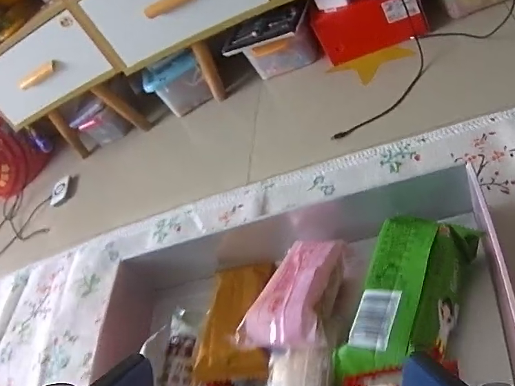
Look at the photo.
Ignore everything else; how wide is the green packet?
[a] 0.03 m
[b] 0.08 m
[c] 0.05 m
c

Find the distance between the green packet and the camera.
[a] 0.44 m
[b] 0.25 m
b

